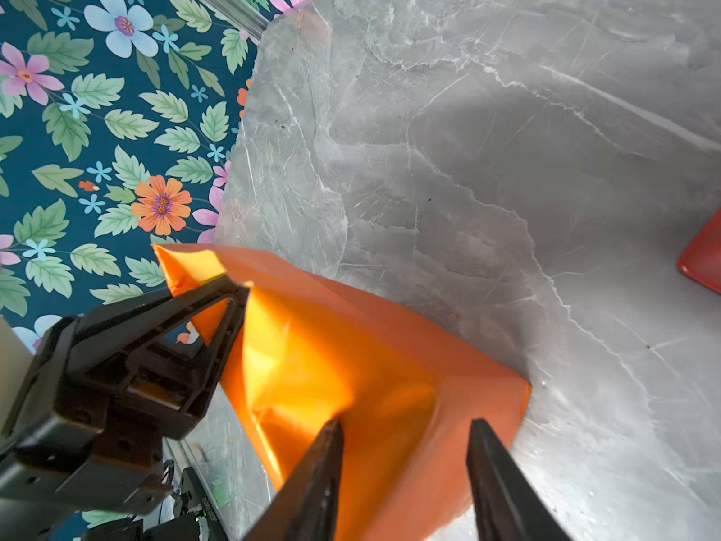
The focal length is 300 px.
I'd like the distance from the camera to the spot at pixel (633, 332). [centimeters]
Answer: Somewhere near 15.2 cm.
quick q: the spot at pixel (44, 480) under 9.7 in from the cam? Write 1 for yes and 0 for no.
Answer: 1
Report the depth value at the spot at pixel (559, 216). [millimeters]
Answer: Approximately 187 mm.
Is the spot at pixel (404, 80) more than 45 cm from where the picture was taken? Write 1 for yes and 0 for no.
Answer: 0
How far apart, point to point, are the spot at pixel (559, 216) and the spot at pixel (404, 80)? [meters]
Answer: About 0.216 m apart.
